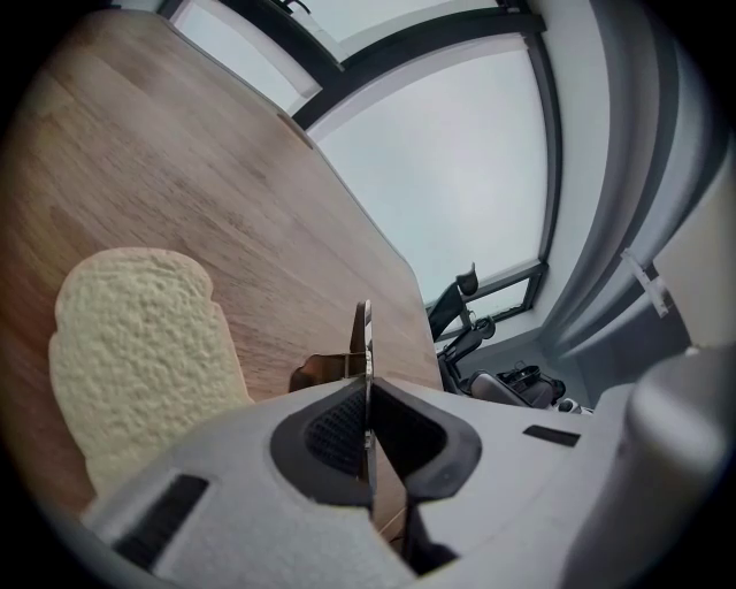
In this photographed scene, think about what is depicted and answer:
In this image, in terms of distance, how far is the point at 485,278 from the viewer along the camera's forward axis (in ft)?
4.616

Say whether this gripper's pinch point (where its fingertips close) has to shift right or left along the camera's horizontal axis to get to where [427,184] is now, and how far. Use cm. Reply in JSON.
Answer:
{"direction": "right", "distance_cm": 28.9}

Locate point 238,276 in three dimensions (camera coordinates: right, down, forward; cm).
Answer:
(-10.6, -1.3, 12.2)

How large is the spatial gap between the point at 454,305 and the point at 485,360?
6.375 ft

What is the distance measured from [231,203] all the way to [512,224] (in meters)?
1.427

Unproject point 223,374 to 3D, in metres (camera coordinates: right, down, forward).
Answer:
(-0.081, 0.046, 0.075)

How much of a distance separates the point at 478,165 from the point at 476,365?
2.778m

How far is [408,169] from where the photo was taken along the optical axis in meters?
0.713

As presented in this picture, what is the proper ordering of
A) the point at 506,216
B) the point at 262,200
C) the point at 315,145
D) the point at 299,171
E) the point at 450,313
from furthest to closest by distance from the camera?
the point at 450,313, the point at 506,216, the point at 315,145, the point at 299,171, the point at 262,200

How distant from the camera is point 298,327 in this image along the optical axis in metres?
0.158

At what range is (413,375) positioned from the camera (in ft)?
1.134

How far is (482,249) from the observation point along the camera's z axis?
112.4 cm

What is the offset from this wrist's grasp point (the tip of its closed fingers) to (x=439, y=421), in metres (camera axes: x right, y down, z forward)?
(0.020, -0.003, -0.054)

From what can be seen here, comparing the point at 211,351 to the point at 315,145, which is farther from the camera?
the point at 315,145

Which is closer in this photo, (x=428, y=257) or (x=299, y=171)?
(x=299, y=171)

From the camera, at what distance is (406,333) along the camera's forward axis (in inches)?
15.69

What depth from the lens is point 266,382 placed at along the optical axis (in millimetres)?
111

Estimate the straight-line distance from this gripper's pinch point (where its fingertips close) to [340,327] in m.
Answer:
0.110

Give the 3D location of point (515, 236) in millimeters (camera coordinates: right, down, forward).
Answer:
(1084, -416, 1020)

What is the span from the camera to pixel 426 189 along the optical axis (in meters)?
0.791

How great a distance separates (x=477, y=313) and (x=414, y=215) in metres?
1.586

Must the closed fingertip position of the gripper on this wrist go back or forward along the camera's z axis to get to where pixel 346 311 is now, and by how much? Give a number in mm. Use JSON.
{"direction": "forward", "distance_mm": 124}

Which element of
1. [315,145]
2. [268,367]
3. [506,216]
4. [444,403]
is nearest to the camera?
[444,403]

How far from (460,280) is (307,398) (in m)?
1.271

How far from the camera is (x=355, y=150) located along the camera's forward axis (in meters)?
0.637

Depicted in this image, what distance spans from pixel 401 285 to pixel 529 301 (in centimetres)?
216.5

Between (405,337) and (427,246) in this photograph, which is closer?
(405,337)
